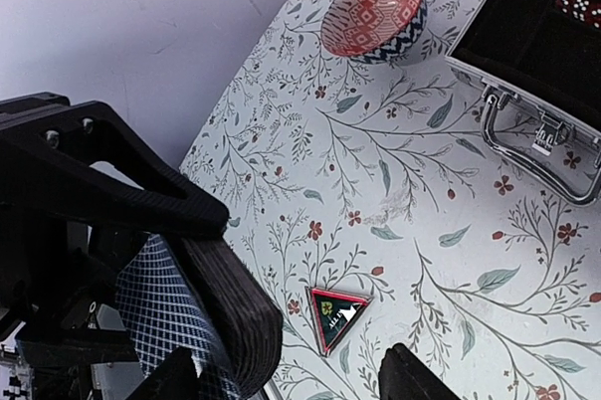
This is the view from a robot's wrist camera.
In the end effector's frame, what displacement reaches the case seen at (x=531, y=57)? right: 183mm, then up: 95mm, then forward: 153mm
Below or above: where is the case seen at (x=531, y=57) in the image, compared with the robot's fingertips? above
